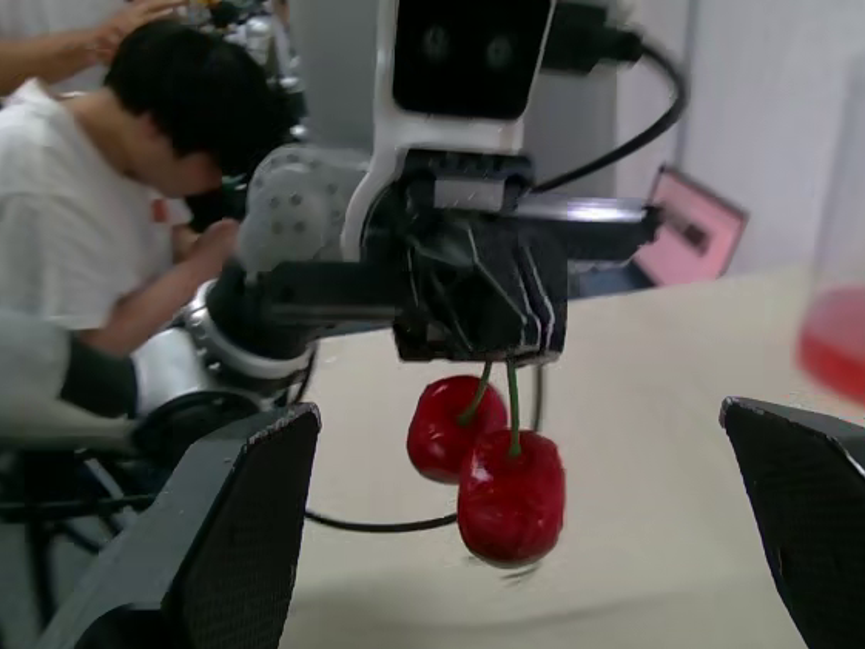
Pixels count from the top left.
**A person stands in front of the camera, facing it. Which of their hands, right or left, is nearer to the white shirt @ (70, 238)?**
right

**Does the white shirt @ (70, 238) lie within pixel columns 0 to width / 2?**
yes

